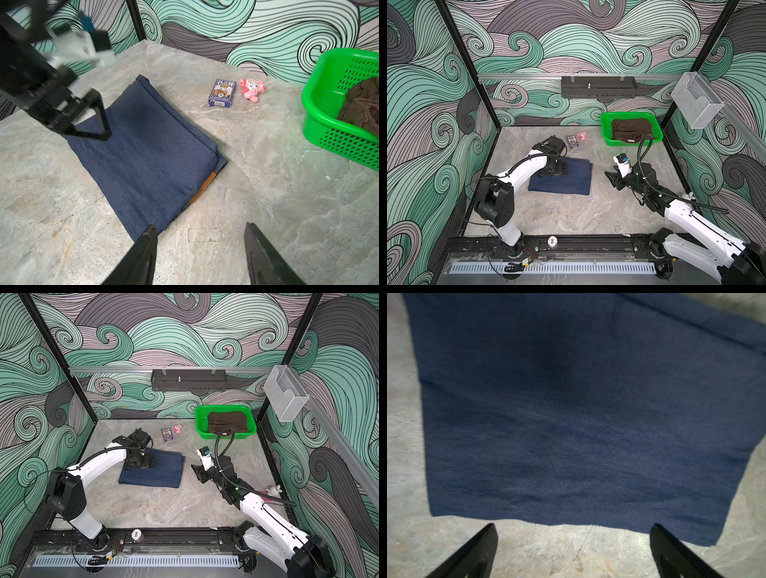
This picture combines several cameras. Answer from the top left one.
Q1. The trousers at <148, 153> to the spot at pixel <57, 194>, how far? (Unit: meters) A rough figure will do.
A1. About 0.19 meters

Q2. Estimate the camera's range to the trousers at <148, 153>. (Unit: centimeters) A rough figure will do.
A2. About 36 centimeters

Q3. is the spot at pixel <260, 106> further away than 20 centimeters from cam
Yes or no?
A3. Yes

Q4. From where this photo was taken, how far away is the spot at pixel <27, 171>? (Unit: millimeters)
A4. About 386 millimeters

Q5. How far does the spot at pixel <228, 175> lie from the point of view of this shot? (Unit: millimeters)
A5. About 319 millimeters

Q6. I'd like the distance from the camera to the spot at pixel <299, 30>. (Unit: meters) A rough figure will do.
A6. About 0.40 meters

